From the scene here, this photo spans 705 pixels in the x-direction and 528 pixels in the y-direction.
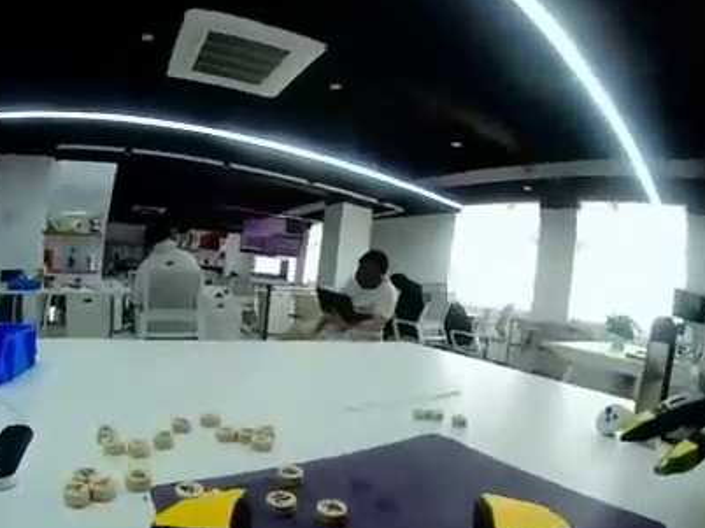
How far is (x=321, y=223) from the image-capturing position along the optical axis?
23.129 feet

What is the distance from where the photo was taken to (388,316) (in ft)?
8.786

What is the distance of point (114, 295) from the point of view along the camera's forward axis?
8.682 ft

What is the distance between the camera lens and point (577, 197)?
4.424m

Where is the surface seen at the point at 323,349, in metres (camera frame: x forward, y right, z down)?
(1.075, -0.086, 0.254)

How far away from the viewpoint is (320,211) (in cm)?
708.9

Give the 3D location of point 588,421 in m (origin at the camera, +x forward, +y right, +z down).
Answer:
(0.578, 0.475, 0.291)

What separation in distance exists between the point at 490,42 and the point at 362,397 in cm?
247.1

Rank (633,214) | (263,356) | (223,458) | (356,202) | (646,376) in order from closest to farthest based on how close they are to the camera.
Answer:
(223,458) < (646,376) < (263,356) < (633,214) < (356,202)

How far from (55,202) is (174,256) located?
1921 millimetres

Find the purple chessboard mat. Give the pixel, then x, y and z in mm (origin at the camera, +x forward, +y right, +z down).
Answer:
[535,486], at (330, 215, 246)

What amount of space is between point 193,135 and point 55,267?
2.290 meters

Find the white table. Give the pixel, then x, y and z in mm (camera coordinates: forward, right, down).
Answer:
[342,390], at (678, -18, 240)

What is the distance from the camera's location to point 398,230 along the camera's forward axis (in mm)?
7073

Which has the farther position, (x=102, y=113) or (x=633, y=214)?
(x=633, y=214)

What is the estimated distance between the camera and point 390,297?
2697mm

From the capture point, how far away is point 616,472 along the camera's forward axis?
0.353 m

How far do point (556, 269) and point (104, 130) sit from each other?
6200 millimetres

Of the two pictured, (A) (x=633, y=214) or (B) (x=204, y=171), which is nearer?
(A) (x=633, y=214)

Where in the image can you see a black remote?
[7, 451]
